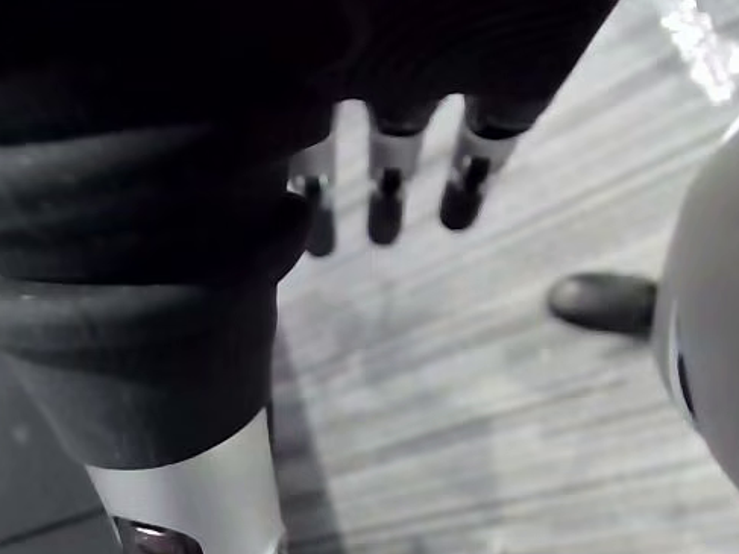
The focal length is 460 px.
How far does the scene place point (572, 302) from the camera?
48.4cm

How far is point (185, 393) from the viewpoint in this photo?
7.2 centimetres

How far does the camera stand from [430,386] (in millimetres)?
540

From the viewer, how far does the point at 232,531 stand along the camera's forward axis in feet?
0.298

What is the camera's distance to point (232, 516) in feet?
0.296

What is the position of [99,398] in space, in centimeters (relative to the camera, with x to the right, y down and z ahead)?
(-4.1, 1.8, 6.8)

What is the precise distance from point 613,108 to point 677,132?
0.064 m

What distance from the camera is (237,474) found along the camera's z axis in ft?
0.292

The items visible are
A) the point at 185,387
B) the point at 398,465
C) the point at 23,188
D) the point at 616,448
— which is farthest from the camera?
the point at 398,465

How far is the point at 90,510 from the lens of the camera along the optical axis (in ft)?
1.355

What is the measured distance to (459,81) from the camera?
0.084 meters

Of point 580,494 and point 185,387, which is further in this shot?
point 580,494

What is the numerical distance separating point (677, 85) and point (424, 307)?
33.8 centimetres

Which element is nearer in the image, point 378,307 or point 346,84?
point 346,84

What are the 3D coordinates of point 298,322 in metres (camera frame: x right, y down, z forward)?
(-0.098, 0.063, 0.623)

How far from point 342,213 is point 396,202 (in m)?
0.446

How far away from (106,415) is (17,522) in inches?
16.65

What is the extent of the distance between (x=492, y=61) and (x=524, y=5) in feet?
0.038

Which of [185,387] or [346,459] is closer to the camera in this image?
[185,387]

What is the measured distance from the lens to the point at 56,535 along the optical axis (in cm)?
38.0

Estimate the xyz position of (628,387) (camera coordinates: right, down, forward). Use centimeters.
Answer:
(25.8, 11.1, 46.4)

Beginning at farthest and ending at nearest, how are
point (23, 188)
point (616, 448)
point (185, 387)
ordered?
point (616, 448) > point (185, 387) > point (23, 188)
